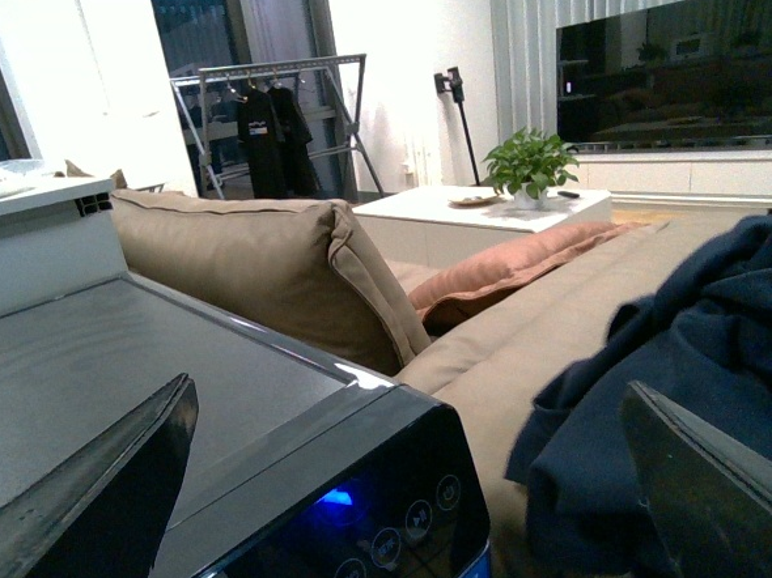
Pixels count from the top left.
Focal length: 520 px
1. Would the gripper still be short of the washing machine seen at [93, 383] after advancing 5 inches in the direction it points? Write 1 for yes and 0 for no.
1
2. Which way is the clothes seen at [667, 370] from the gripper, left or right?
I'd say right.
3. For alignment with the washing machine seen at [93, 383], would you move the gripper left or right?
Left, that's it.
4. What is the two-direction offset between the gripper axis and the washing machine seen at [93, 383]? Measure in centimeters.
It's 19.5 centimeters to the left and 17.2 centimeters down in the gripper's frame.
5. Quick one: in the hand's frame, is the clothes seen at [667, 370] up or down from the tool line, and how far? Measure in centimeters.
The up/down offset of the clothes seen at [667, 370] from the tool axis, in gripper coordinates, is 8.4 centimeters down.
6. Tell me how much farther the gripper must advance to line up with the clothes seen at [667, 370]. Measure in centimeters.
11.4 centimeters more.
